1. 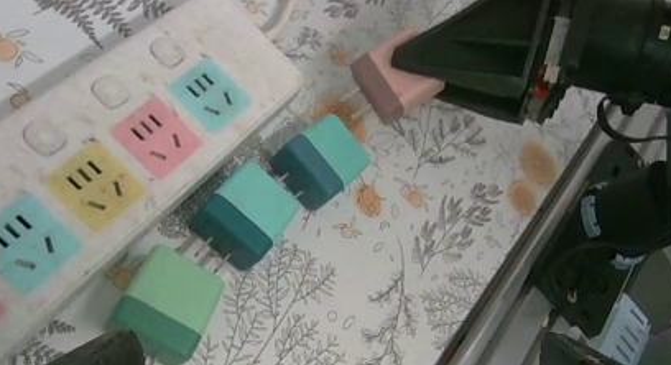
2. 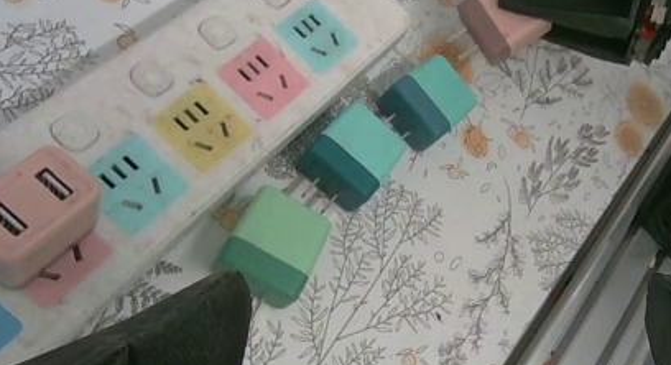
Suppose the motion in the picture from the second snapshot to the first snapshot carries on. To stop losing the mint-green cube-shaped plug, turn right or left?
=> left
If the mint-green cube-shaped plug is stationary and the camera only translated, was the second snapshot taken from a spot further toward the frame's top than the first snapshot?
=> no
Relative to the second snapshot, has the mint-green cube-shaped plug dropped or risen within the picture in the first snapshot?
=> dropped
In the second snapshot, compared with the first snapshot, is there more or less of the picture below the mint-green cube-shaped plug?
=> more
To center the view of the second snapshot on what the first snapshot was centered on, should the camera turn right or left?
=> right
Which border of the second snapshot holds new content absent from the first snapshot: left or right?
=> left
